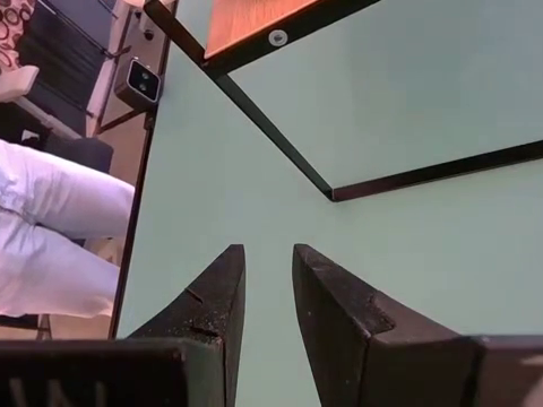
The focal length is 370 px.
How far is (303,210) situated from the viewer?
11.18 inches

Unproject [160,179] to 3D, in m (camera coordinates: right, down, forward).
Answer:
(-0.124, -0.027, 0.397)

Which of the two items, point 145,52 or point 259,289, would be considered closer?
point 259,289

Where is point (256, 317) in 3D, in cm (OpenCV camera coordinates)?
(-1.2, 8.4, 27.0)

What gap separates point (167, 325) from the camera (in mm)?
60

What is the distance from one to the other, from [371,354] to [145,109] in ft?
1.496

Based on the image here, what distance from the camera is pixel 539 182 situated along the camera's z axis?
0.212 m

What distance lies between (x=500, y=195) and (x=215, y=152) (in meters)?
0.241

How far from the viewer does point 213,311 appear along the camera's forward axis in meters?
0.065

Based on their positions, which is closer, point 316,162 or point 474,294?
point 474,294

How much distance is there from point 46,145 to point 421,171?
4.668 feet

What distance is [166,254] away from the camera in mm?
348

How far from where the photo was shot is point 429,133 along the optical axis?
10.05 inches

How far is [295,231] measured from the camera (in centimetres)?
28.1

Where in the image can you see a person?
(7, 215)

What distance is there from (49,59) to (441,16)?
2640 millimetres

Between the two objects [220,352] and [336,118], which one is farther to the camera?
[336,118]

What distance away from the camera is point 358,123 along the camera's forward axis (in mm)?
288
